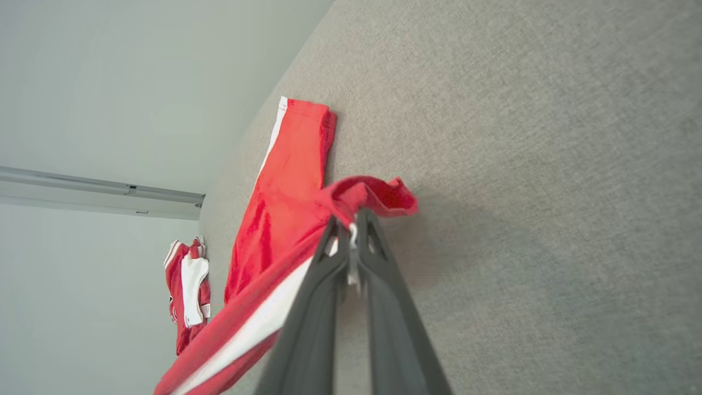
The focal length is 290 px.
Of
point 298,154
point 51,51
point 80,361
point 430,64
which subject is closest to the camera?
point 430,64

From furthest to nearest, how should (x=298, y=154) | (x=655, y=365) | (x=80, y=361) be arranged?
(x=80, y=361)
(x=298, y=154)
(x=655, y=365)

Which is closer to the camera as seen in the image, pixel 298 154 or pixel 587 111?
pixel 587 111

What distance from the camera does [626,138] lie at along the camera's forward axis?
0.148 m

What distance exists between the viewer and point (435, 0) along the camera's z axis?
0.798ft

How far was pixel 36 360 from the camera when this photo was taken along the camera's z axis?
0.685m

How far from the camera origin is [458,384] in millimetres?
208

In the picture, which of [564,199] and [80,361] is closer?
[564,199]

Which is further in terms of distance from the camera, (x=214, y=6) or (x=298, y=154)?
(x=214, y=6)

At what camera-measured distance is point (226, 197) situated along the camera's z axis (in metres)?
0.566

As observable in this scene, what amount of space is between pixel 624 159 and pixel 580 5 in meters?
0.095

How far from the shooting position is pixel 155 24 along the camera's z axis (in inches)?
23.84

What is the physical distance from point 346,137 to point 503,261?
0.610 feet

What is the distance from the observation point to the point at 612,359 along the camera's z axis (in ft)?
0.490

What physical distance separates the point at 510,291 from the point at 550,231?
0.044 metres

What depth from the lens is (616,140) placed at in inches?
5.93

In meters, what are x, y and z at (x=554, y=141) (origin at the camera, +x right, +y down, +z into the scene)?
(0.119, -0.033, 0.171)

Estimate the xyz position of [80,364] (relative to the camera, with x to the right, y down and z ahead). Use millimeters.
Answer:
(-739, 457, 736)

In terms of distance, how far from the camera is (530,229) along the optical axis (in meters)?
0.177

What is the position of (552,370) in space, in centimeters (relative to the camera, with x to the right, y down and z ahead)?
(11.7, 10.1, 16.8)

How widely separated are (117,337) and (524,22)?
114.1cm

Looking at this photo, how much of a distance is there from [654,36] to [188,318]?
0.726 meters

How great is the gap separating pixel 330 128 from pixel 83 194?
3.777 ft
